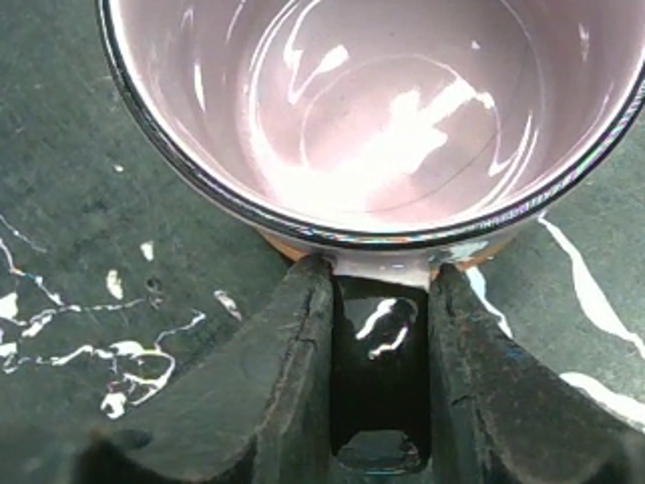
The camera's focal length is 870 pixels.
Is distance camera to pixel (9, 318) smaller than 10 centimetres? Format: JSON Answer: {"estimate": false}
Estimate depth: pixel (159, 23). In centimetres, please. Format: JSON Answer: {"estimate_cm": 14.1}
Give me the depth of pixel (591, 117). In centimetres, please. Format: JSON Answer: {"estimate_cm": 13.4}
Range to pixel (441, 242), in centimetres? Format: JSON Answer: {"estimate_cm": 12.1}
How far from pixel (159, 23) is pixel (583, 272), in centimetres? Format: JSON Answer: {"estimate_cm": 12.4}
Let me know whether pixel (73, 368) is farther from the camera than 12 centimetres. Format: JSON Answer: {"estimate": true}
